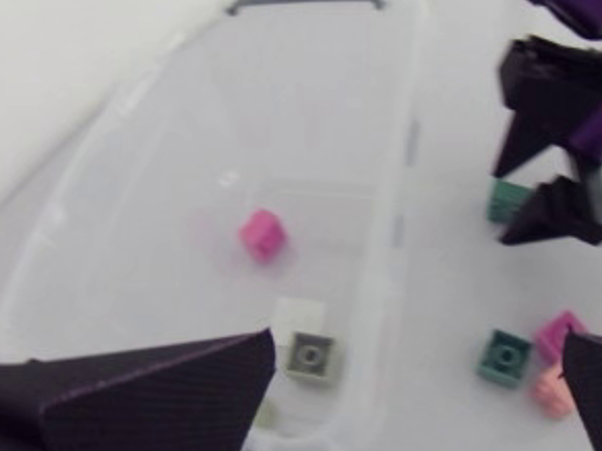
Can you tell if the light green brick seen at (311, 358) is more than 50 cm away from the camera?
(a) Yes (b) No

(b) No

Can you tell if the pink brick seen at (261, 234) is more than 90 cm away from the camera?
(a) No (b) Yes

(a) No

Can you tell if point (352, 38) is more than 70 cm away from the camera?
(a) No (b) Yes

(a) No

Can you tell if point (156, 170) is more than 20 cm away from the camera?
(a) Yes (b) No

(a) Yes

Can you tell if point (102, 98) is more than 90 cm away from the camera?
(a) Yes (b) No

(b) No

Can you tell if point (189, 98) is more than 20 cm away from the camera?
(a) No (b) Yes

(b) Yes

